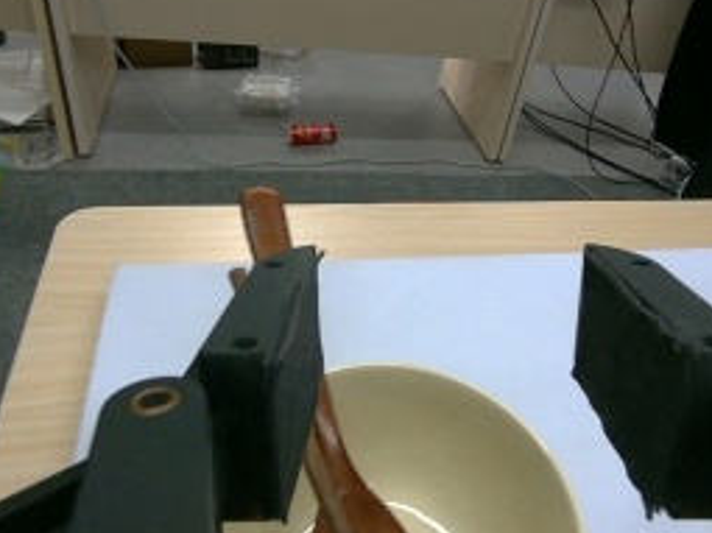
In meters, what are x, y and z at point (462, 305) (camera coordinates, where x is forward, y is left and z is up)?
(0.369, -0.066, -0.024)

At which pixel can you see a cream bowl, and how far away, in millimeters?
(467, 470), 240 millimeters

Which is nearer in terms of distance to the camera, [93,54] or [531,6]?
[531,6]

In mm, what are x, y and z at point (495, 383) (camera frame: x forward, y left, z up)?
(325, -76, -63)

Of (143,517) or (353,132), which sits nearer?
(143,517)

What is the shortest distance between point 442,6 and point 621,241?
4.108 feet

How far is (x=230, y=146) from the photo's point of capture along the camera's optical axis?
1780 mm

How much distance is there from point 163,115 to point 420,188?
2.687ft

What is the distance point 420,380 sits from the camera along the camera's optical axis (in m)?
0.238

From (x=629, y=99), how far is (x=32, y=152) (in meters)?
2.130

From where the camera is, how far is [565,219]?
493mm

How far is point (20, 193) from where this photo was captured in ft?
4.904

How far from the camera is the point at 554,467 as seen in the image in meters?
0.209

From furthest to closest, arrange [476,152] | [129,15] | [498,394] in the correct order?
[476,152] > [129,15] > [498,394]

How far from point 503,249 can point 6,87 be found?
5.665ft

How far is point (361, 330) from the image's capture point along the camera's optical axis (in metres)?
0.345

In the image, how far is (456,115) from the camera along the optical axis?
2.137 metres

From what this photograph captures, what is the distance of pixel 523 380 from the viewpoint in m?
0.328

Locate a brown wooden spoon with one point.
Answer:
(347,506)
